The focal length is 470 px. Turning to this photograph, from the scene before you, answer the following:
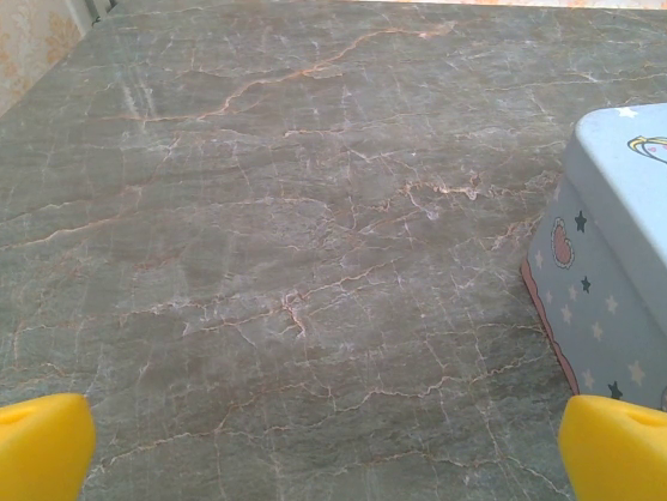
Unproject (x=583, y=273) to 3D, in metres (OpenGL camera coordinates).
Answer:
(0.082, -0.008, -0.156)

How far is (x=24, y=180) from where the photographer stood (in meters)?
0.258

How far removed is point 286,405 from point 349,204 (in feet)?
0.346

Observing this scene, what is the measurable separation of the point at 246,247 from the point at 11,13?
0.320 meters

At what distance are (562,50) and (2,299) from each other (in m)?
0.364

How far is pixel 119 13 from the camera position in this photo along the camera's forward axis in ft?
1.285

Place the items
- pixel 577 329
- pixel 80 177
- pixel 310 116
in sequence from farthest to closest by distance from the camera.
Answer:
pixel 310 116 > pixel 80 177 > pixel 577 329

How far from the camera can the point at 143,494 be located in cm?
15.5

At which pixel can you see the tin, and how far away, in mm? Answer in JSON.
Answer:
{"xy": [638, 266], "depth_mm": 126}

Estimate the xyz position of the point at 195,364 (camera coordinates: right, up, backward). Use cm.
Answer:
(-5.4, -4.5, -18.4)

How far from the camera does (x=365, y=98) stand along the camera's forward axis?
11.63 inches

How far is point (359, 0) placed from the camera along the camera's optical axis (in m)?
0.406

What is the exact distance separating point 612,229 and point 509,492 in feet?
0.290

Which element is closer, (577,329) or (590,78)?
(577,329)

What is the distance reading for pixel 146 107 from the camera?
0.299 metres

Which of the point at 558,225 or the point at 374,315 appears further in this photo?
the point at 374,315

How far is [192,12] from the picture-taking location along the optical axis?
38.6 cm

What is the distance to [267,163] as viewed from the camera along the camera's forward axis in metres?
0.259
